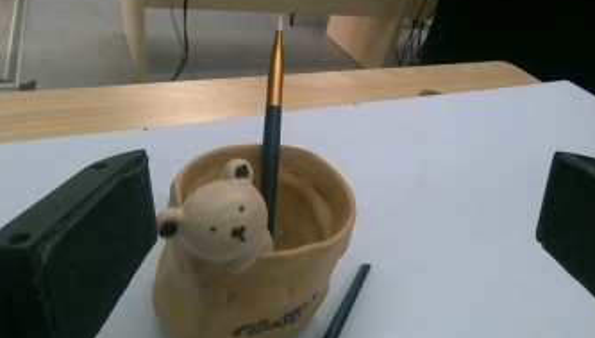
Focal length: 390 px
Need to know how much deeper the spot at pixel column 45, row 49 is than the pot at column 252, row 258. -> 155.4 cm
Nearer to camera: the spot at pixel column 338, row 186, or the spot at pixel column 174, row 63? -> the spot at pixel column 338, row 186
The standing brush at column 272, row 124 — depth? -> 17.9 cm
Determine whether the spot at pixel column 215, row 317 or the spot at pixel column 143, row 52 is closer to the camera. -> the spot at pixel column 215, row 317
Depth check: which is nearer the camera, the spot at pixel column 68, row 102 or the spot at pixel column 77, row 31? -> the spot at pixel column 68, row 102
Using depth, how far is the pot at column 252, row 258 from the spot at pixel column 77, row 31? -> 212.9 cm
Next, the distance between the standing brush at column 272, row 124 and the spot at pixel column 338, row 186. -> 4.2 cm
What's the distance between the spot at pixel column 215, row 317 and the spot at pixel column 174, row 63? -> 179.3 cm
